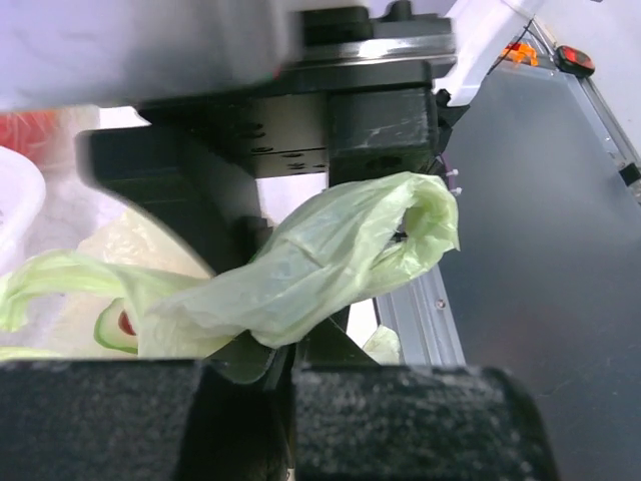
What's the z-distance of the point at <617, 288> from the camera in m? approx. 0.533 meters
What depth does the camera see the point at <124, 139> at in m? approx. 0.083 meters
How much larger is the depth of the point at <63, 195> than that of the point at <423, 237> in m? approx. 0.273 meters
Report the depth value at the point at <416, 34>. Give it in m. approx. 0.085 meters
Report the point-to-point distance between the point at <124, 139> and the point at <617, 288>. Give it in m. approx. 0.642 meters
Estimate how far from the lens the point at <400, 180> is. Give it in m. approx. 0.093 meters
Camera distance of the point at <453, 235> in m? approx. 0.100 meters
